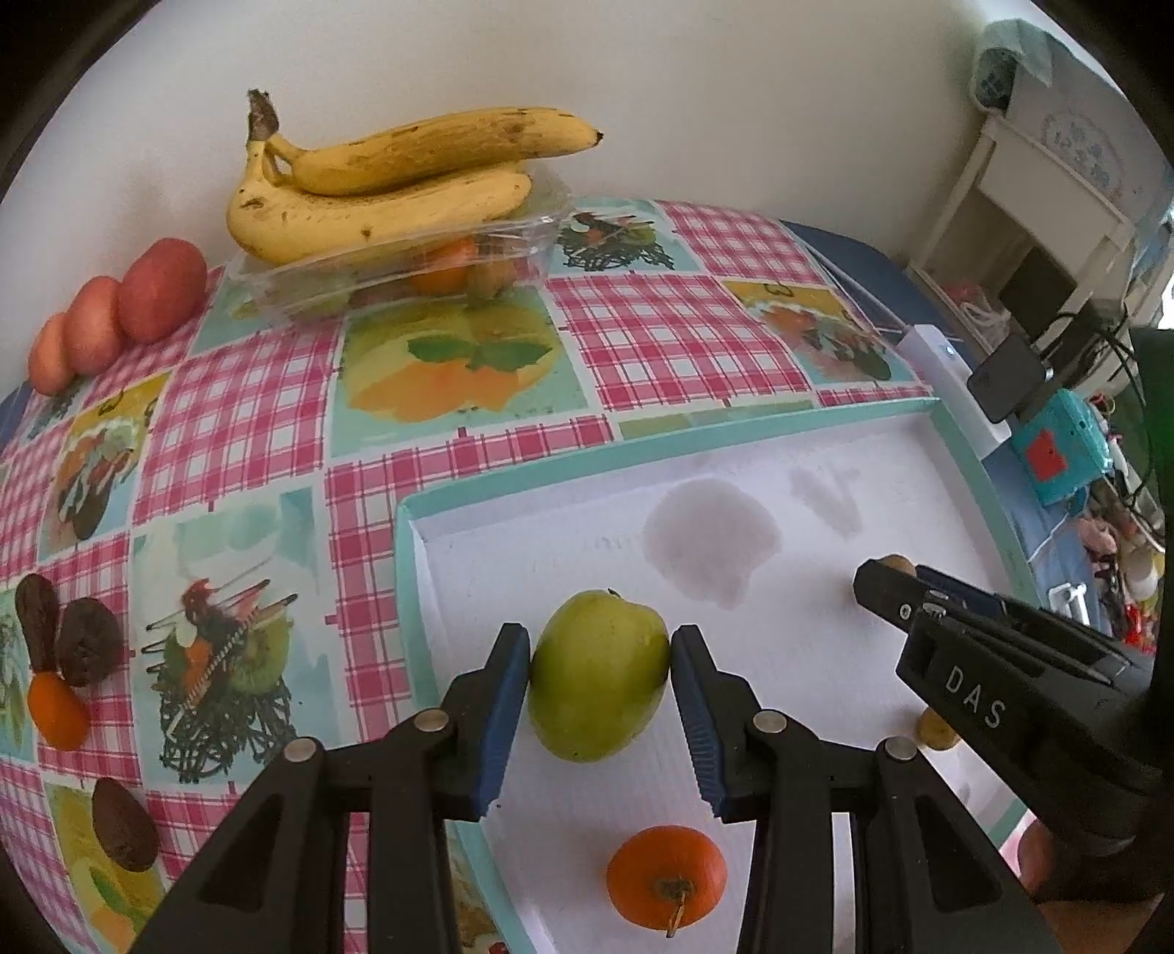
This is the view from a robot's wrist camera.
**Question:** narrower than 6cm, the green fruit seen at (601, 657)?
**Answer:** Yes.

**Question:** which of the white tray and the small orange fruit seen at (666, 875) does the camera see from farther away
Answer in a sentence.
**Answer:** Between the white tray and the small orange fruit seen at (666, 875), the object deeper in the scene is the white tray.

